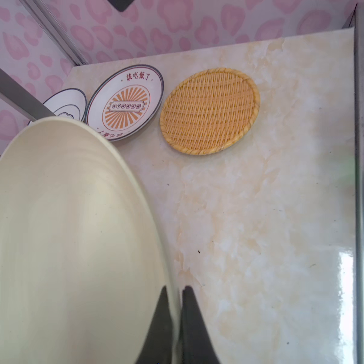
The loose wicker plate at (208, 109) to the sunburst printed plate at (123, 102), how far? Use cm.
21.3 cm.
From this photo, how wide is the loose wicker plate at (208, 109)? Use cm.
17.8 cm.
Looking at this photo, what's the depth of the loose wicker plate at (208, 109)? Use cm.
38.1 cm.
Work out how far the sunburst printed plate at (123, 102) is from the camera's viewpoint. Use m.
0.478 m.
